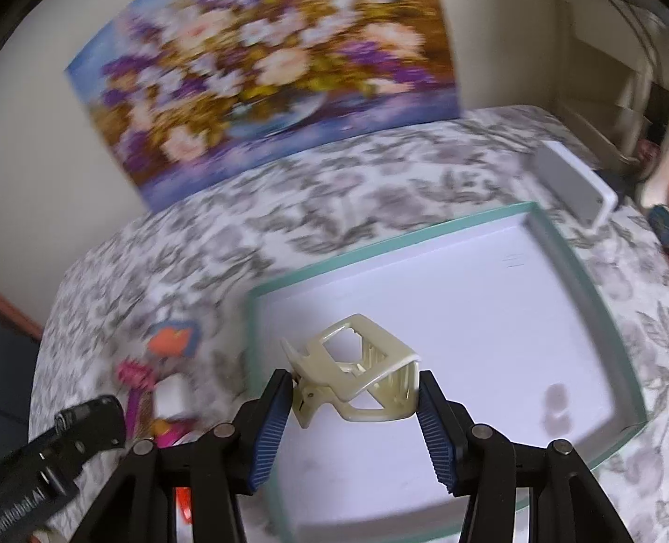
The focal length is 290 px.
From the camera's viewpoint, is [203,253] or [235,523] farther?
[203,253]

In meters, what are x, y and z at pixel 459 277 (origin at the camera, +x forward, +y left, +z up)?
(0.235, -0.109, -0.004)

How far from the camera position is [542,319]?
191mm

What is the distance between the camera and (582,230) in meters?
0.22

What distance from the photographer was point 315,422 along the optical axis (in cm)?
20.2

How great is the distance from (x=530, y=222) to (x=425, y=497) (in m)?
0.27

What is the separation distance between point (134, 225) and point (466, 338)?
24.99 inches

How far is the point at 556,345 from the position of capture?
175 millimetres

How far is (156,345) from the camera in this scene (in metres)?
0.28

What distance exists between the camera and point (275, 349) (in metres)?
0.25

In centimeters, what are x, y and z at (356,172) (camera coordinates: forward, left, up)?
(35.4, -2.7, 12.7)

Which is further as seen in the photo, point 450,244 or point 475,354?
point 450,244

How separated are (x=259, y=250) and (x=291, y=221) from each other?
0.167ft

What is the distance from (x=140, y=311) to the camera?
1.113 ft

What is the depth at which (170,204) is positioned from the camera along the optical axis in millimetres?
479

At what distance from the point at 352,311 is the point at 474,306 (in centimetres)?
10.4

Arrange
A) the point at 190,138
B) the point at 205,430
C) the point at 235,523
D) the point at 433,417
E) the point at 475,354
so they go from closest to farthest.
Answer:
the point at 235,523 < the point at 433,417 < the point at 475,354 < the point at 205,430 < the point at 190,138

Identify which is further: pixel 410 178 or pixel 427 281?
pixel 410 178

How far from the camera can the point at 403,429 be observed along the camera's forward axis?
181mm

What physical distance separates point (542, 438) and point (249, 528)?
24.8 centimetres

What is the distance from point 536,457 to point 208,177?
0.53 m

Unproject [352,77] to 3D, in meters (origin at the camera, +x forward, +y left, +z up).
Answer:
(0.342, -0.021, 0.278)

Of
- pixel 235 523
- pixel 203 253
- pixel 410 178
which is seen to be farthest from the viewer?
pixel 203 253
